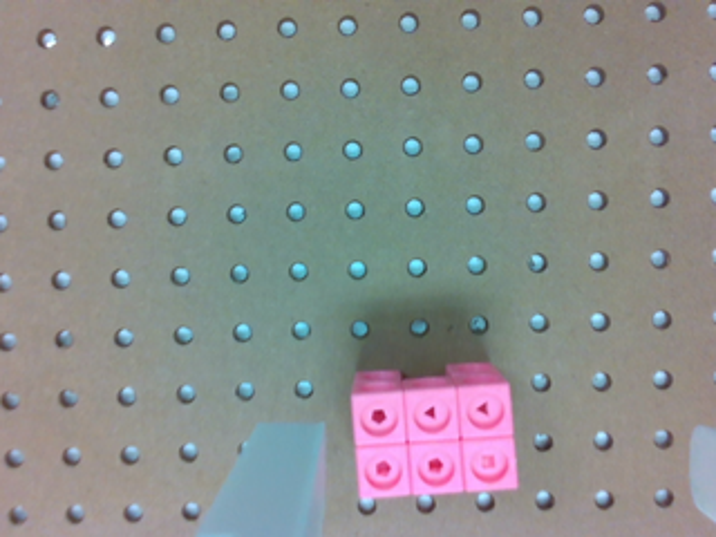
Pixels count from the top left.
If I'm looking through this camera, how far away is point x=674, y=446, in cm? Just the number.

29.0

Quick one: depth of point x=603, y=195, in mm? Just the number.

285

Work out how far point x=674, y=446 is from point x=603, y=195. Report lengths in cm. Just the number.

10.9

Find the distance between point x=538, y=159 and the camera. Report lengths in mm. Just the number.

285

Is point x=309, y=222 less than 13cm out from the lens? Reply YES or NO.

NO

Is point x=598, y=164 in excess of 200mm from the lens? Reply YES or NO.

YES

